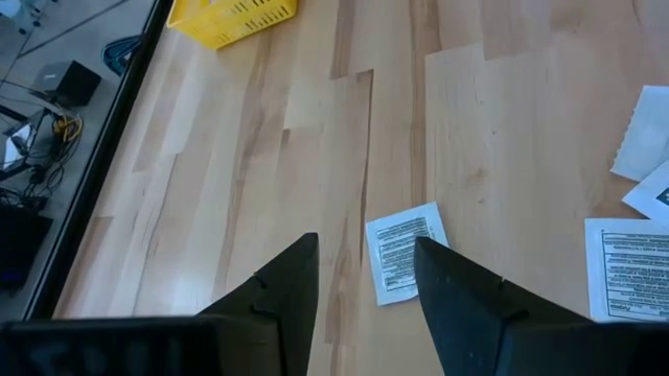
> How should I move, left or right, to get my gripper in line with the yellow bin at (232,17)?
left
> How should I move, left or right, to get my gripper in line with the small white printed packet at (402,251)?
right
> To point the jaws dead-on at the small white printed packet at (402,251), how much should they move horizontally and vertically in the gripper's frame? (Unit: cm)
3.1 to the right / 5.5 down
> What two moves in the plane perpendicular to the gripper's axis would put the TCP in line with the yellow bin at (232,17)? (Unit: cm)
12.6 to the left / 10.9 up
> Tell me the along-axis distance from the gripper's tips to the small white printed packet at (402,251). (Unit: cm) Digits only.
9.4
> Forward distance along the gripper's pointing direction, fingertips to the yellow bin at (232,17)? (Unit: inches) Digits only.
12.3
